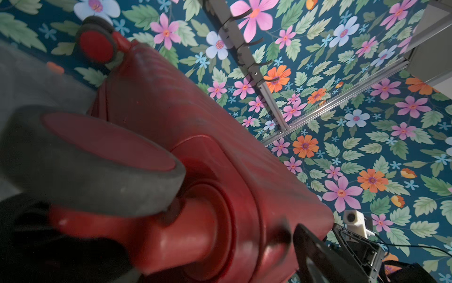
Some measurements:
> How much more must the gripper move forward for its fingers to be level with the wheel at pixel column 96, row 42? A rough figure will do.
Roughly 0.28 metres
> For the wheel at pixel column 96, row 42, what's the left/right correction for the gripper? A rough figure will do.
Left 0.22 metres
> how much up/down does the arm need to go, in the gripper frame, to face the wheel at pixel column 96, row 42 straight on
A rough figure will do.
Up 0.11 metres
